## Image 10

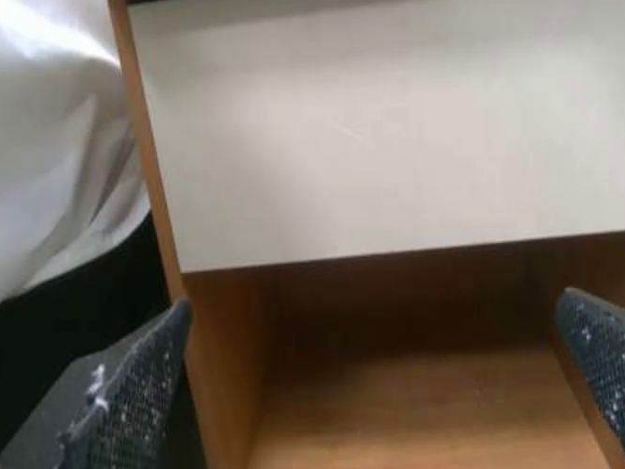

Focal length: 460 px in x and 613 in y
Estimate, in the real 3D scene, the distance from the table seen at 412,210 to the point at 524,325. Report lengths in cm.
around 36.4 cm

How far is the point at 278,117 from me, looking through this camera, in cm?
around 32.7 cm

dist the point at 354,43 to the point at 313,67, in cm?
around 3.0 cm

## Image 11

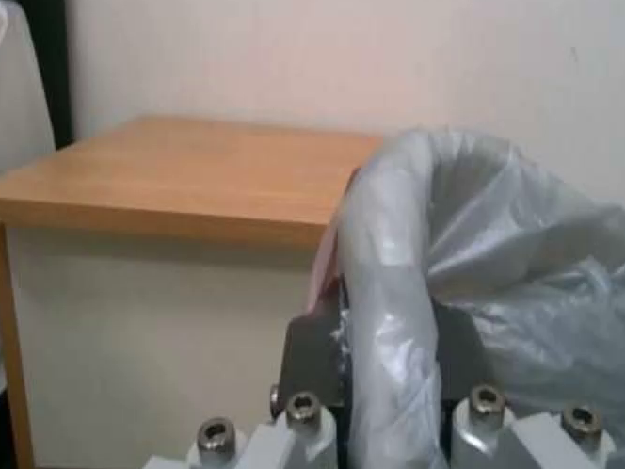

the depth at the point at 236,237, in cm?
around 30.9 cm

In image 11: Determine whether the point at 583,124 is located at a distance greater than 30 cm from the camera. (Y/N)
Y

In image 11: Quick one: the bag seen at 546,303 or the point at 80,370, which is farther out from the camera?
the point at 80,370

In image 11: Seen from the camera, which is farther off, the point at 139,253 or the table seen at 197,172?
the table seen at 197,172

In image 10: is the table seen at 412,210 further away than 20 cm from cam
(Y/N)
Y

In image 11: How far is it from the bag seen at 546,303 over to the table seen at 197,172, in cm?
around 28.8 cm

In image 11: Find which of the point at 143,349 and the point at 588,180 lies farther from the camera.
the point at 588,180

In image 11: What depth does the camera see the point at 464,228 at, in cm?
around 17.2 cm

